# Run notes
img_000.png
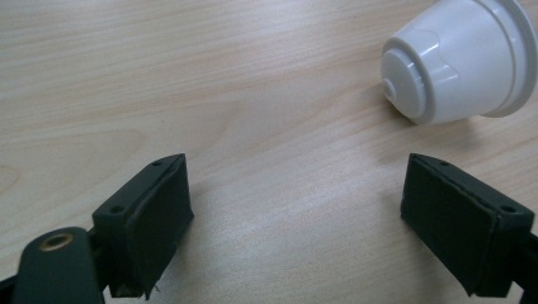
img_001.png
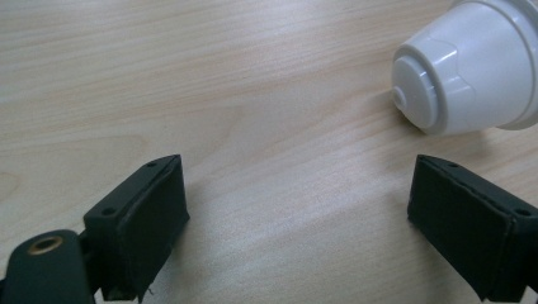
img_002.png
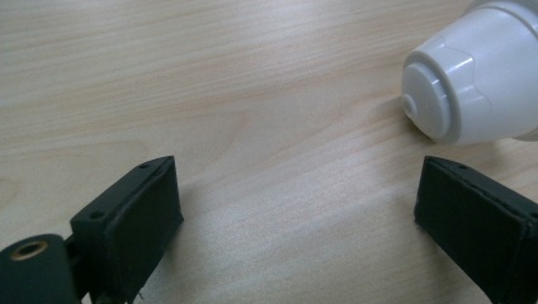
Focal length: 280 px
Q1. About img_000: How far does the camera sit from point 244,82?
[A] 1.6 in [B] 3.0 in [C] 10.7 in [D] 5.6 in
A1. D

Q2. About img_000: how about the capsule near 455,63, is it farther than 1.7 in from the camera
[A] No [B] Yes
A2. B

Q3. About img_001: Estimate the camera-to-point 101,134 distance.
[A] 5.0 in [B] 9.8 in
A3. A

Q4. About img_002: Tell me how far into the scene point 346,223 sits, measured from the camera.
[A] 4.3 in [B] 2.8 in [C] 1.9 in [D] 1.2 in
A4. A

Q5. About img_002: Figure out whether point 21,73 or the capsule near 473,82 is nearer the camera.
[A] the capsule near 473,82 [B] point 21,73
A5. A

